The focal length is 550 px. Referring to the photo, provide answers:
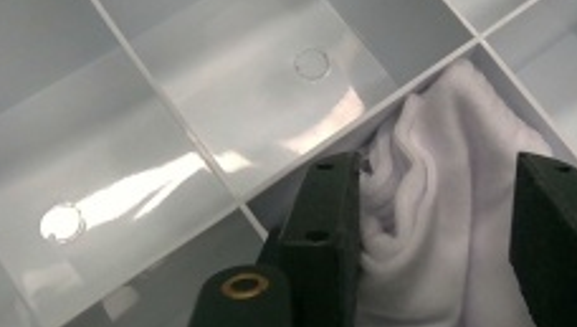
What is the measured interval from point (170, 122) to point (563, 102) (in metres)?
0.164

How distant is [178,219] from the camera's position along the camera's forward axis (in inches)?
8.16

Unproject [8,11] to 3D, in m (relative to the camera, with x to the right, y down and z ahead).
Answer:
(-0.088, -0.049, 0.194)

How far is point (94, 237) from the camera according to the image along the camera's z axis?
20.5cm

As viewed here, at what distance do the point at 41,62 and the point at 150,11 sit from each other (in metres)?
0.044

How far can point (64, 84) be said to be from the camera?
0.742ft

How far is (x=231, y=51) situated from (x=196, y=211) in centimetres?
6.8

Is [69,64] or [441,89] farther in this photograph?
[69,64]

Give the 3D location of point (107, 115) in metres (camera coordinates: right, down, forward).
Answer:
(-0.066, -0.018, 0.222)

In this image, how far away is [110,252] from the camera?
0.666 feet

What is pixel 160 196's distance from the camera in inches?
8.29

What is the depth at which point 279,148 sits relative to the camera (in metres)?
0.216

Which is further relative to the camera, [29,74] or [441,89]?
[29,74]

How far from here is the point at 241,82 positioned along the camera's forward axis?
0.227 meters

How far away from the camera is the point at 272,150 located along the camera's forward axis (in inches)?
8.49

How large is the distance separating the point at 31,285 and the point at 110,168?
1.82 inches

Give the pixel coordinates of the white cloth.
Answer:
(444, 244)
